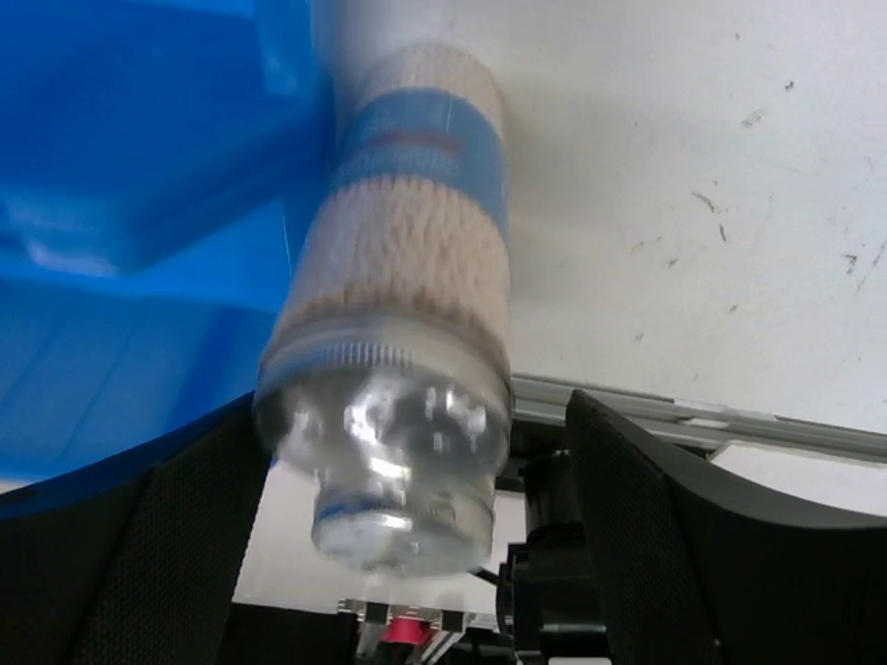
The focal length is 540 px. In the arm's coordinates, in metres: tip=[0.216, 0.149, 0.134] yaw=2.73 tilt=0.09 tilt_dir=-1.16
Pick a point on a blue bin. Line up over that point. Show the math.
Blue bin: pixel (164, 132)
Going straight down, the gripper lands at: (420, 401)
Offset right in the image ~ -0.066 m
Offset up in the image ~ 0.059 m
Image right, in the arm's axes = (cos(yaw), sin(yaw)) = (cos(2.73), sin(2.73)) = (-0.916, 0.400)
Image up, in the arm's axes = (-sin(yaw), cos(yaw)) = (-0.400, -0.916)
Move = offset right * image right + offset up * image up = -0.066 * (-0.916, 0.400) + 0.059 * (-0.400, -0.916) = (0.037, -0.080) m
Goal = tip + move = (0.216, 0.149) + (0.037, -0.080) = (0.253, 0.069) m
Distance to move = sqrt(0.037**2 + (-0.080)**2) = 0.088 m
Already lined up (within 0.02 m)? 0.088 >= 0.02, so no
